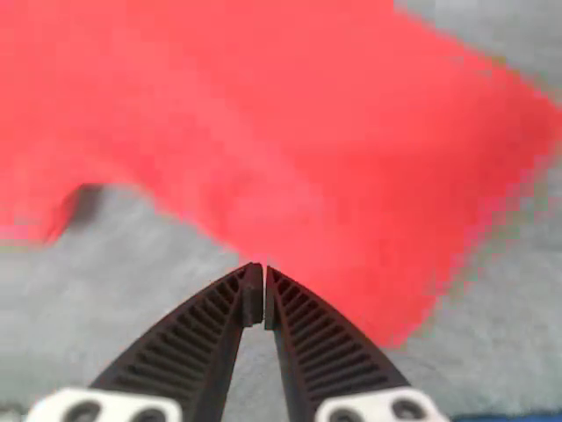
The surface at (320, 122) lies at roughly 20.1 cm from the camera.
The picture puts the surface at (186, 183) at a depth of 20.6 cm.
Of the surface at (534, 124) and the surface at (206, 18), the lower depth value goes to the surface at (206, 18).
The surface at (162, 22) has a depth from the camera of 18.2 cm.
